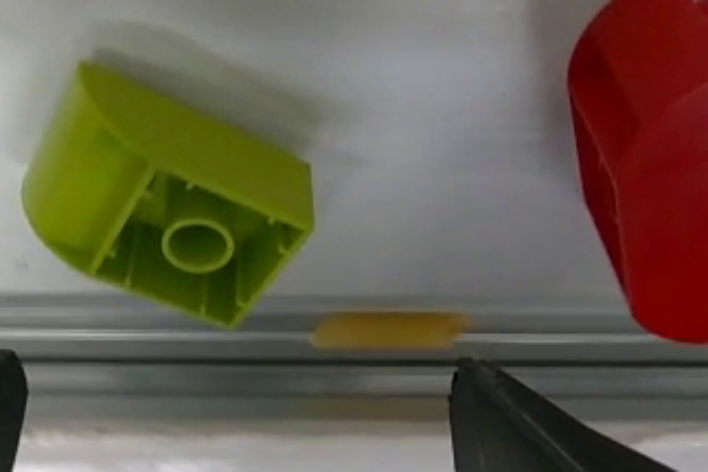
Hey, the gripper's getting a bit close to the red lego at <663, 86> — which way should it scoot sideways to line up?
right
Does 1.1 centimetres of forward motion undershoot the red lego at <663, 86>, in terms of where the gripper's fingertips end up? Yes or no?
yes
